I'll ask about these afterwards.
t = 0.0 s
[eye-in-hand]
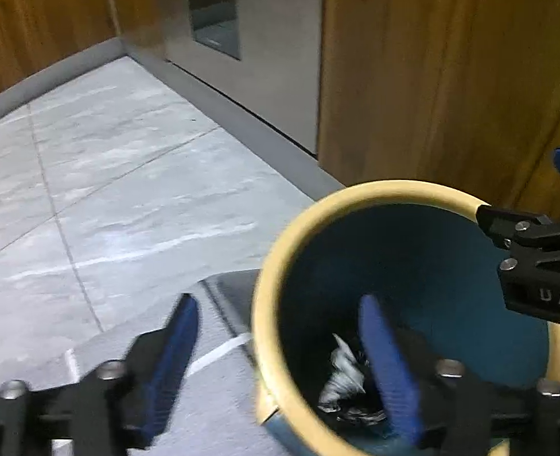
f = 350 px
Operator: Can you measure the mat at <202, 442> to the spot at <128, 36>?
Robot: Just about 1277 millimeters.
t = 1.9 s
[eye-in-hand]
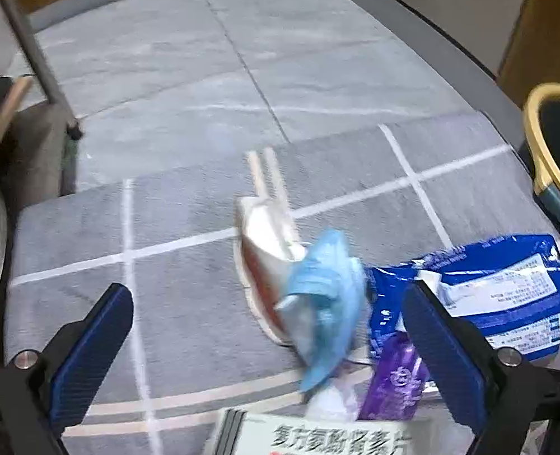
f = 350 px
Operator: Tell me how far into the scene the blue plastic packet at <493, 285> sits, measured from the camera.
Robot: Around 211 millimeters.
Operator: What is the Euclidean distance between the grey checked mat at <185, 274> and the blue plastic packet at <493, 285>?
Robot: ~226 millimeters
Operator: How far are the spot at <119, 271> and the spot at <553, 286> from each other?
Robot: 331 millimeters or so.
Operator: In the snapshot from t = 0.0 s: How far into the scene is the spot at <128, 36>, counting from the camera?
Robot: Looks like 1045 millimeters.
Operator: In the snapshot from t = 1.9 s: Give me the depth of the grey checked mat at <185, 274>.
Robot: I'd estimate 247 millimeters.
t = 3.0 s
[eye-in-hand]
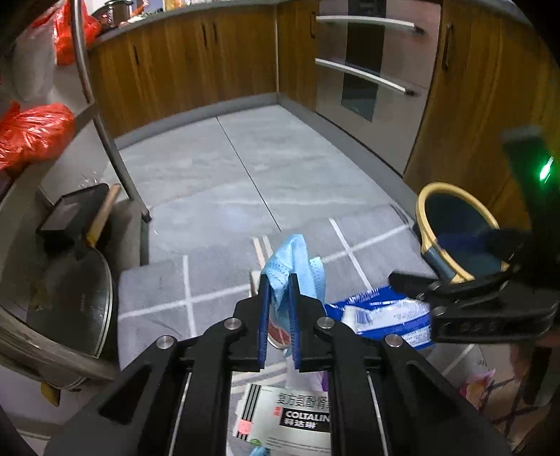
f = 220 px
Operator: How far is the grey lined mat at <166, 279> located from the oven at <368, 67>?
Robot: Straight line: 839 millimeters.
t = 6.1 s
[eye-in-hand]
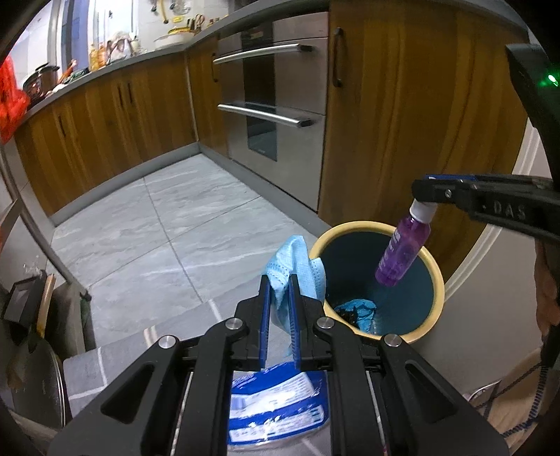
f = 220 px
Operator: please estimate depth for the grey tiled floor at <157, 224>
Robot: It's about 842 millimeters away.
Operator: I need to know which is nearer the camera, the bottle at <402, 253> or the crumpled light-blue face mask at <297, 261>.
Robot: The closer one is the crumpled light-blue face mask.
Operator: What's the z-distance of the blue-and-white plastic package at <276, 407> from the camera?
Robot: The depth is 191 millimeters.
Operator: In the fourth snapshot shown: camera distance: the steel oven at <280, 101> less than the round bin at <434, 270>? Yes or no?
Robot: No
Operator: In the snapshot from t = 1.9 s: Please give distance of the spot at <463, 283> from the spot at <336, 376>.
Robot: Approximately 110 millimeters.
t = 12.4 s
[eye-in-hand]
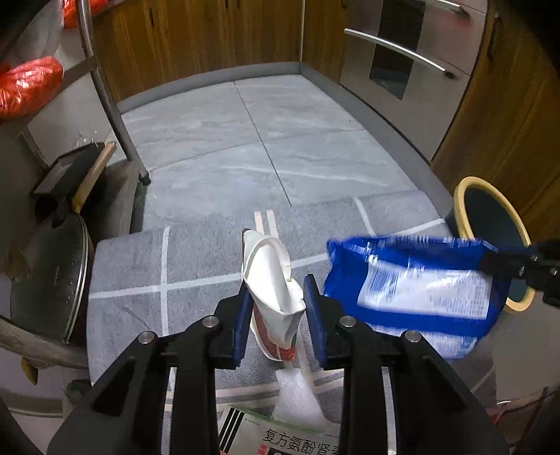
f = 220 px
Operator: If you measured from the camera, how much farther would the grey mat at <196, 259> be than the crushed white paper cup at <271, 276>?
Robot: I'd say 119 millimeters.
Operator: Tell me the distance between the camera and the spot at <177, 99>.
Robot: Estimated at 982 millimeters.
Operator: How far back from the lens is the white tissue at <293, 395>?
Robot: Looks like 132 millimeters.
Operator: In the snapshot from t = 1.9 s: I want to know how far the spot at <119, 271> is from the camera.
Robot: Roughly 246 millimeters.
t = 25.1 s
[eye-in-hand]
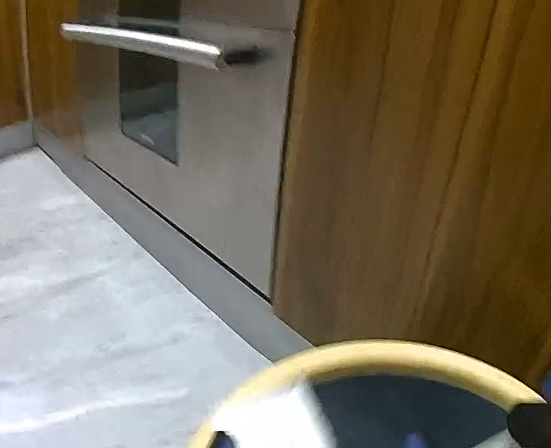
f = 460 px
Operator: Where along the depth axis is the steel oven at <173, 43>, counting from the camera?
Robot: I'd estimate 463 millimeters.
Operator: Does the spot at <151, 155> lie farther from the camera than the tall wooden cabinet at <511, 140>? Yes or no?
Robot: Yes
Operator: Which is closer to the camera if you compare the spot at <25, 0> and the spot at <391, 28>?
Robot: That would be the spot at <391, 28>.
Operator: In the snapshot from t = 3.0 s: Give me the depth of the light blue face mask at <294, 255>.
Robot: I'd say 126 millimeters.
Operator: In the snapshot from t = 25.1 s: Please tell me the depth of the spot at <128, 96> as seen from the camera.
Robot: Depth: 681 millimeters.
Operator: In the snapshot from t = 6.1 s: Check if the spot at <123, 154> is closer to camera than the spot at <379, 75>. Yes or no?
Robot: No
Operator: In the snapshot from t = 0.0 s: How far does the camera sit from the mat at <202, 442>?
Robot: About 204 millimeters.
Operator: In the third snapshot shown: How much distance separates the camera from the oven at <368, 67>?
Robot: Around 558 millimeters.
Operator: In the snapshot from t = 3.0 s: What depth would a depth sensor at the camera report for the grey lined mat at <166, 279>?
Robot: It's 290 millimeters away.
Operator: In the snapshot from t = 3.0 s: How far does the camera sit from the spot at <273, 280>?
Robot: Maybe 111 millimeters.
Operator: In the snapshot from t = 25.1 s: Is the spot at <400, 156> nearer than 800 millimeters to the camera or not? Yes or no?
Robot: Yes
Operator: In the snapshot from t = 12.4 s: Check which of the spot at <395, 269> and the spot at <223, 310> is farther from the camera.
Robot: the spot at <395, 269>
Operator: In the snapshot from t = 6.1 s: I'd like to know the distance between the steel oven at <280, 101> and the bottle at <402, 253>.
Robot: It's about 576 millimeters.
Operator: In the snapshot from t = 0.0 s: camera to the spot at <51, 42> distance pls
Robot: Somewhere near 954 millimeters.
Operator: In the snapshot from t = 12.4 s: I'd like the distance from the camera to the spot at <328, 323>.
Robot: 78 millimeters from the camera.
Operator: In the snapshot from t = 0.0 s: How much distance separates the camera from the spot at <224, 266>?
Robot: Depth: 576 millimeters.
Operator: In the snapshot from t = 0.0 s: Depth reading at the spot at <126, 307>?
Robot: Looks like 526 millimeters.
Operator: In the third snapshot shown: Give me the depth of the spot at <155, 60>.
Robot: 798 millimeters, roughly.
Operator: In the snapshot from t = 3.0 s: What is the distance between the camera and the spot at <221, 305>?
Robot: The spot at <221, 305> sits about 270 millimeters away.
